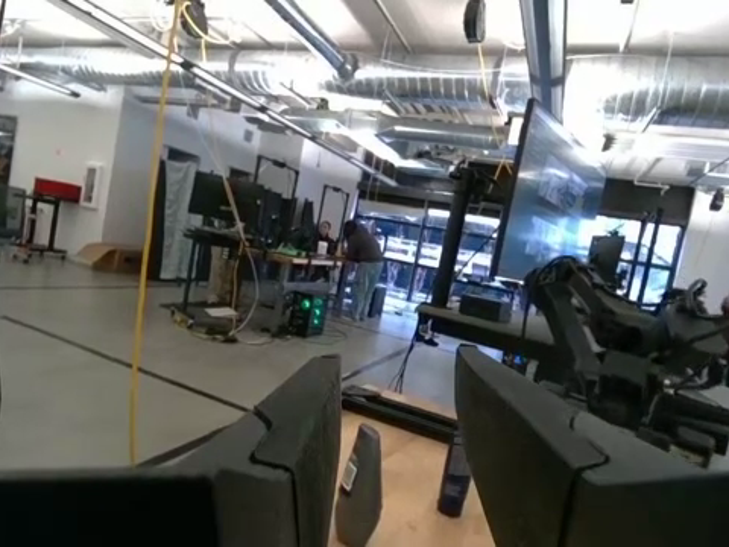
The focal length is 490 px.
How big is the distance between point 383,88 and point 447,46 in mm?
653

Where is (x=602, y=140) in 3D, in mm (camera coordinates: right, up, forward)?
(2318, 1299, 4873)

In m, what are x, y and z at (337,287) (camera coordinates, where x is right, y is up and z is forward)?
(-0.320, -0.171, 5.828)

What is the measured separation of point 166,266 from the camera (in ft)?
19.07

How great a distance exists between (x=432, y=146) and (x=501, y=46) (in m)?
1.65

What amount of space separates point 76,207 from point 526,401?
7234mm

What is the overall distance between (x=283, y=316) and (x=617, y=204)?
3.72 metres

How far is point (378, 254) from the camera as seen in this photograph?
552.6cm

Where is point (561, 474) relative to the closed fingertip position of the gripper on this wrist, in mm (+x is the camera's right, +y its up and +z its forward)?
(18, -5, -47)

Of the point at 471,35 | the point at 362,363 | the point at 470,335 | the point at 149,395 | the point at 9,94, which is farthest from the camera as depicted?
the point at 9,94

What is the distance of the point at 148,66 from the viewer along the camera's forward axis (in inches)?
206.88

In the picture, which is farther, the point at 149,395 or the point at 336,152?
the point at 336,152

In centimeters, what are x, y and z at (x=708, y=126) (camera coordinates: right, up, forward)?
(268.3, 114.5, 390.7)

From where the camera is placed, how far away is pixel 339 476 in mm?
577

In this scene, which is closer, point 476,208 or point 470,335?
point 470,335

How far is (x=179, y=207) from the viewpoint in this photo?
18.642 feet

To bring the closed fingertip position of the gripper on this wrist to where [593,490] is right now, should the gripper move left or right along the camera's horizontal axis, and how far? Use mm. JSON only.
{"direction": "right", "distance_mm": 20}

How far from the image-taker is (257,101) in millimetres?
5660

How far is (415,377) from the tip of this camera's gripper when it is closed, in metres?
4.05

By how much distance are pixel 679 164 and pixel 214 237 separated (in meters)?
4.82

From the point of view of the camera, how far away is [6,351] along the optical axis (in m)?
3.04

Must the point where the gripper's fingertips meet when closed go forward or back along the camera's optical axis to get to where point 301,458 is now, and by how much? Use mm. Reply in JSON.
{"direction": "back", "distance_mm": 45}

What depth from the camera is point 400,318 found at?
593.2 centimetres

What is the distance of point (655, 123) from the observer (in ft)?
13.07

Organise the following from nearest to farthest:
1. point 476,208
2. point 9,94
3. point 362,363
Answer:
1. point 476,208
2. point 362,363
3. point 9,94

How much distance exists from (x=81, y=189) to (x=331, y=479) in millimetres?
7165

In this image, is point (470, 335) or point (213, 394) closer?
point (470, 335)
